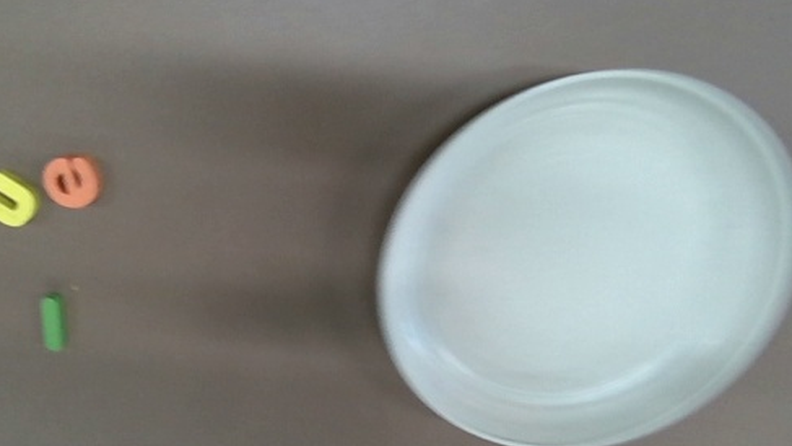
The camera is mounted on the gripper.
Operator: Do you know how wide the beige plate is?
A) 135 mm B) 200 mm
Robot: B) 200 mm
Operator: Camera distance of the beige plate?
A) 319 mm B) 164 mm
Robot: A) 319 mm
